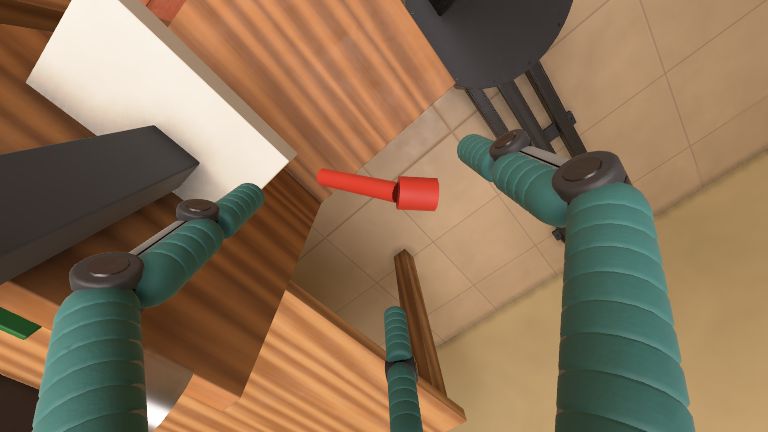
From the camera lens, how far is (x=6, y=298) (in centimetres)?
19.6

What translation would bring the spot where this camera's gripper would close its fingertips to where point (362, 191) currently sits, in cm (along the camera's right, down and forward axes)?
(-1.0, -2.7, 4.9)

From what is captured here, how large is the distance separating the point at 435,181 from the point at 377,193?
0.04 meters

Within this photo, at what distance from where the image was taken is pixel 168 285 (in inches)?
3.31

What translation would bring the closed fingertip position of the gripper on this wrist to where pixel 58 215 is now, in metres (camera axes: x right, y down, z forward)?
(-0.215, -0.008, 0.019)

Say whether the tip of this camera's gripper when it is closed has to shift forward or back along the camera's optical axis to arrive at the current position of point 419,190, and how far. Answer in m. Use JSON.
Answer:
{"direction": "forward", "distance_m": 0.027}

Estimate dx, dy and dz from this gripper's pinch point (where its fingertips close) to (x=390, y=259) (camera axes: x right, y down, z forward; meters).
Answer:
(0.039, 0.206, 1.166)

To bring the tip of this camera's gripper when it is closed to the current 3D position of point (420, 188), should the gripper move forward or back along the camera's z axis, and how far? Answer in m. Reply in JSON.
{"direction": "forward", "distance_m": 0.028}

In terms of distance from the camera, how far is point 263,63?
54.4cm

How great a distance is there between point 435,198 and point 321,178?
0.10m

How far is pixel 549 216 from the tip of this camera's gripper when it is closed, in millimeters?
106

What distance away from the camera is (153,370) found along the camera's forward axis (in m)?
0.17

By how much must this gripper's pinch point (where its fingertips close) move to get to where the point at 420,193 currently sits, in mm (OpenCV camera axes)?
(33, -23, 27)

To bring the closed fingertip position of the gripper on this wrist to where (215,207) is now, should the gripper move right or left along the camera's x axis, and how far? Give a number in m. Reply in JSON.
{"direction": "left", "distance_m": 0.065}

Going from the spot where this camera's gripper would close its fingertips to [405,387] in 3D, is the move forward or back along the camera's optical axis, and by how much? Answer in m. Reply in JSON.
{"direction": "back", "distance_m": 0.023}

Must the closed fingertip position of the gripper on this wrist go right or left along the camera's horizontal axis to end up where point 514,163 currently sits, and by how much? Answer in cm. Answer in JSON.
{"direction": "right", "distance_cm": 5.2}

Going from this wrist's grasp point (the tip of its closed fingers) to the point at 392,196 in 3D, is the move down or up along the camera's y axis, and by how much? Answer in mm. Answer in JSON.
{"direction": "up", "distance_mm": 22}

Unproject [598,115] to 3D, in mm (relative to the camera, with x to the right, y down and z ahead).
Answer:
(845, -396, 1073)

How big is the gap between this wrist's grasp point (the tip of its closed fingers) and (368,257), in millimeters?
1173
